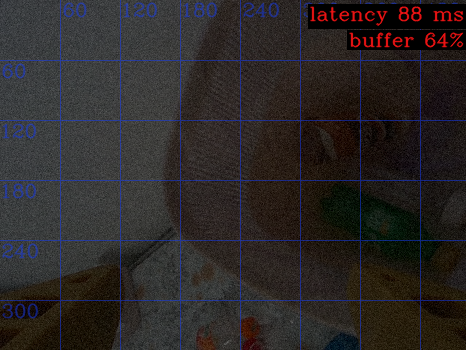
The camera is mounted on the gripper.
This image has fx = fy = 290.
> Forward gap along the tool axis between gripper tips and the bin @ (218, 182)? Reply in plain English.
I'd say 18.5 cm.
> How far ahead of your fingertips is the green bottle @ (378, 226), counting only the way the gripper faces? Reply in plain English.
I'd say 21.8 cm.
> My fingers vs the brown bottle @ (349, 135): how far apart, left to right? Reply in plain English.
About 13.5 cm to the right, I think.
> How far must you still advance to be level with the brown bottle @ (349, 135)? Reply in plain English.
Close to 25.2 cm.
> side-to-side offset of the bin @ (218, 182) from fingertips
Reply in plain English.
1.6 cm to the left or so.
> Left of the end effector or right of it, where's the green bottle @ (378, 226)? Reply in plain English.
It's right for the green bottle @ (378, 226).
